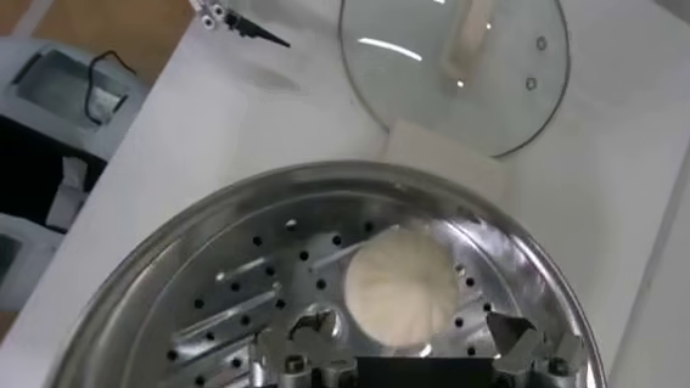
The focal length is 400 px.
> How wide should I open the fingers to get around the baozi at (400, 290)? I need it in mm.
74 mm
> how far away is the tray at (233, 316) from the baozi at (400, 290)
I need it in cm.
11.5 cm
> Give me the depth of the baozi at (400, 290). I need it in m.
0.245 m
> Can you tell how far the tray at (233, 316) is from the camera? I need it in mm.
264 mm
